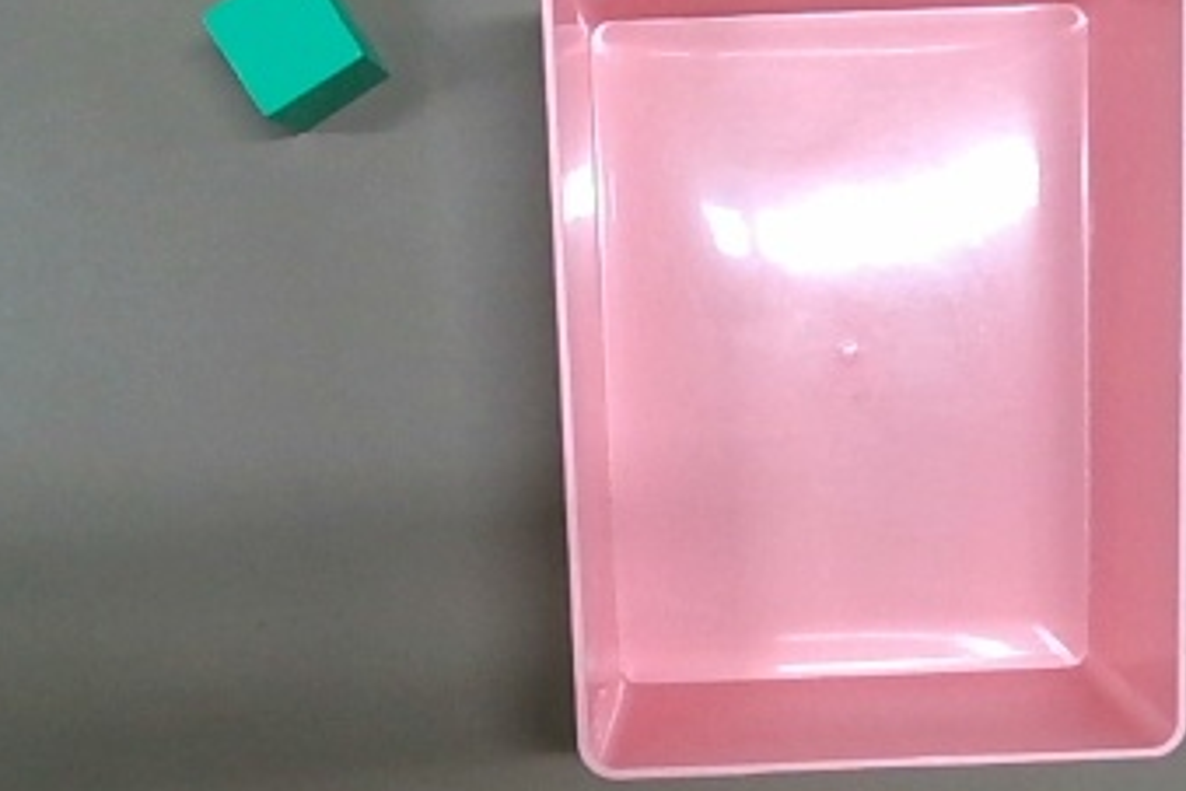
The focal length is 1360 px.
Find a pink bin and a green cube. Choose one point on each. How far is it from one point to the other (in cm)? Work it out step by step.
Pink bin: at (872, 169), depth ≈ 59.8 cm
Green cube: at (281, 29), depth ≈ 54.8 cm
Gap across the image ≈ 25.1 cm
Depth gap = 59.8 - 54.8 = 5.0 cm
Total distance = sqrt(gap across the image^2 + depth gap^2) = sqrt(25.1^2 + 5.0^2) = 25.6 cm
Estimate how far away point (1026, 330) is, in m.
0.61
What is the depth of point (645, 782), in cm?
64.0
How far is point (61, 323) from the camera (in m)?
0.61
